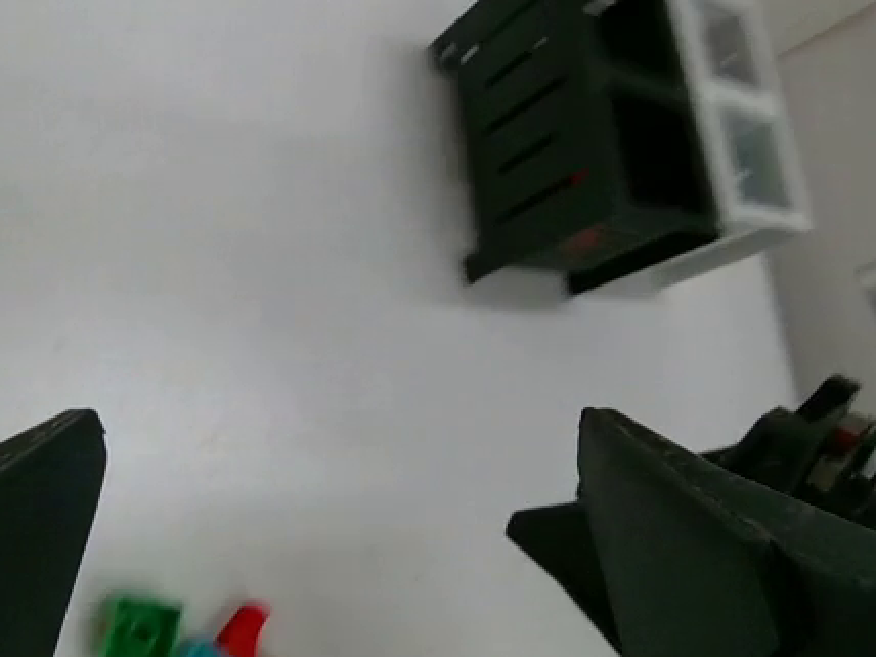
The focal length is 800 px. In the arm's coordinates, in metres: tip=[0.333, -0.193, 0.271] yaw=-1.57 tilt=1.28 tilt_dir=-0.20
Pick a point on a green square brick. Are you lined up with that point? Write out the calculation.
Green square brick: at (140, 643)
Going straight down, the gripper lands at: (39, 537)
Offset right in the picture ≈ 0.043 m
Offset up in the picture ≈ -0.045 m
Picture right, in the arm's axes = (cos(yaw), sin(yaw)) = (cos(-1.57), sin(-1.57)) = (0.001, -1.000)
Picture up, in the arm's axes = (-sin(yaw), cos(yaw)) = (1.000, 0.001)
Move = offset right * picture right + offset up * picture up = 0.043 * (0.001, -1.000) + (-0.045) * (1.000, 0.001) = (-0.045, -0.043) m
Goal = tip + move = (0.333, -0.193) + (-0.045, -0.043) = (0.288, -0.236) m
Length of the move = sqrt((-0.045)^2 + (-0.043)^2) = 0.062 m
Lined up (within 0.02 m)? 0.062 >= 0.02, so no
